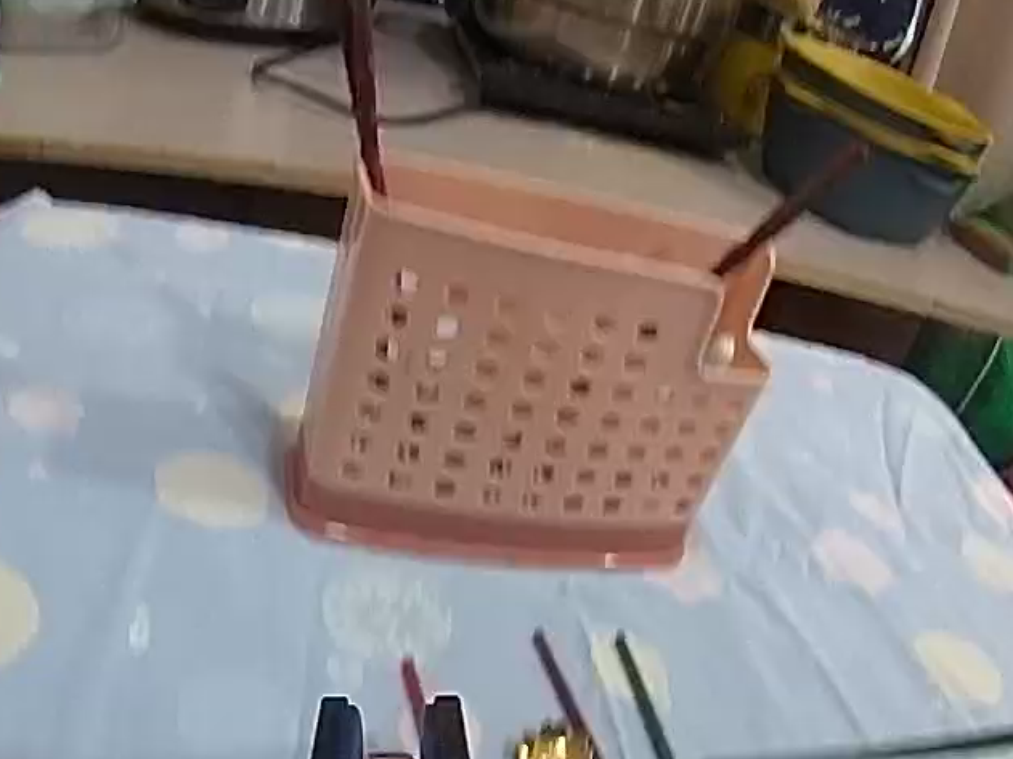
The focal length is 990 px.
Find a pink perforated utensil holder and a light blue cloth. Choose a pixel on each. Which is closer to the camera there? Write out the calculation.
Pink perforated utensil holder: at (543, 377), depth: about 37.0 cm
Light blue cloth: at (34, 625), depth: about 33.5 cm
Compare the depths: 33.5 < 37.0
Closer to the camera: light blue cloth
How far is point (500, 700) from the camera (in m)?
0.36
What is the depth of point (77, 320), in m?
0.49
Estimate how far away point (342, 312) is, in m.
0.36
